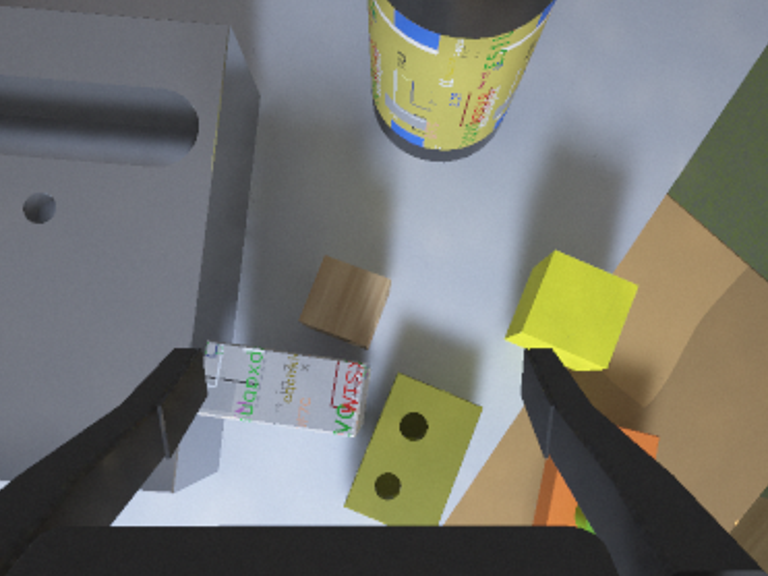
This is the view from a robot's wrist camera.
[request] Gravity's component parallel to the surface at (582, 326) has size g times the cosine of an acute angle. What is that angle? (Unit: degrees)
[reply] 90
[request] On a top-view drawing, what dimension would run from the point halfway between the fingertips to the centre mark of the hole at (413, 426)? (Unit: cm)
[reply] 2.8
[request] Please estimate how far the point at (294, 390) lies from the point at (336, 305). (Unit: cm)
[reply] 5.4
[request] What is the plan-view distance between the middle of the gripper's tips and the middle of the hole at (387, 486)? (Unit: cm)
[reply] 4.6
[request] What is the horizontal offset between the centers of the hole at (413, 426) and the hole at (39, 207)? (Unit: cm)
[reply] 16.2
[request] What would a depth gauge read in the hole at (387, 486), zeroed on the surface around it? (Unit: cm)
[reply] 0.8
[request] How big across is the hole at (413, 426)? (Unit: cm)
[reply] 1.2
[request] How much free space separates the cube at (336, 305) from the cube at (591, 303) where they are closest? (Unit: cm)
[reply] 5.7
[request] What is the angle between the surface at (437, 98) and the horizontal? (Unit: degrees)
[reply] 90
